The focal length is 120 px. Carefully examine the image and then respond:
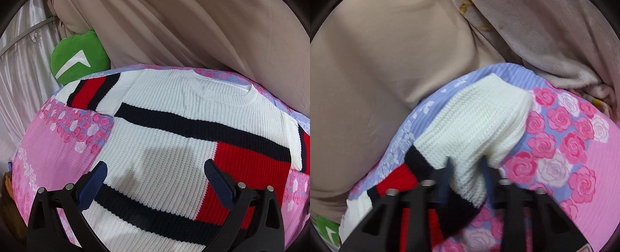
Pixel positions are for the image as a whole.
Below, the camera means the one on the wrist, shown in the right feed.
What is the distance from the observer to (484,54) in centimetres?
22.2

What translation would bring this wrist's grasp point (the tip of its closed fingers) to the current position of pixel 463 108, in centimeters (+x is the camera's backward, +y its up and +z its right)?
(-0.6, 5.9, -0.3)

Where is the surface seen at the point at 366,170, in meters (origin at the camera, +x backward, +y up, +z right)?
(-0.270, -0.136, -0.319)

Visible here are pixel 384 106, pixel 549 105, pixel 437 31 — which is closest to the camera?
pixel 549 105

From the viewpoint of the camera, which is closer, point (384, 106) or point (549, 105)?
point (549, 105)

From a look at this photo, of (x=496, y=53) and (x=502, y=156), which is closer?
(x=502, y=156)

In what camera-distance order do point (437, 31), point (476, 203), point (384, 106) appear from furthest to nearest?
point (384, 106) > point (437, 31) > point (476, 203)

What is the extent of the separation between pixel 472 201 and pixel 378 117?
262 millimetres

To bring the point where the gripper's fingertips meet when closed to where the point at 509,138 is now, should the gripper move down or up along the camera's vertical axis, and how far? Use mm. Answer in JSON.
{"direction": "up", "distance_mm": 26}

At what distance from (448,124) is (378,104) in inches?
7.85

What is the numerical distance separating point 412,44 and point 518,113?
0.735ft

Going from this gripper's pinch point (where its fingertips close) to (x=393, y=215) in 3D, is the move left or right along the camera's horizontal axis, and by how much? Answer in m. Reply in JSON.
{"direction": "left", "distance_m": 0.043}

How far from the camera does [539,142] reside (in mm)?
118

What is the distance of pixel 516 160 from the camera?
4.93 inches

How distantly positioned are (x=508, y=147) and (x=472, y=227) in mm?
100

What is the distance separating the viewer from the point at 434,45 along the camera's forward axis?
0.630ft

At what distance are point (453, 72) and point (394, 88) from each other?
0.129 m

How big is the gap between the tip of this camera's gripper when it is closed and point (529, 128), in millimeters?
87

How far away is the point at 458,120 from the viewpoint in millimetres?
131

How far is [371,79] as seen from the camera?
6.87 inches

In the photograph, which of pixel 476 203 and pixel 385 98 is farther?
pixel 385 98

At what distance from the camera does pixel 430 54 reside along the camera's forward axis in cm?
19.9

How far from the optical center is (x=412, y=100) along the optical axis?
236 mm

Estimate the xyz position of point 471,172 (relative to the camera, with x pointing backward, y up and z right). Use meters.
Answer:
(-0.107, -0.041, 0.005)

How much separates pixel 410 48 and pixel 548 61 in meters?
0.249

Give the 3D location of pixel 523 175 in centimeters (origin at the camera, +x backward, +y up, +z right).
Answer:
(-11.3, -5.1, 6.3)

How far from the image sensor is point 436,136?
131 mm
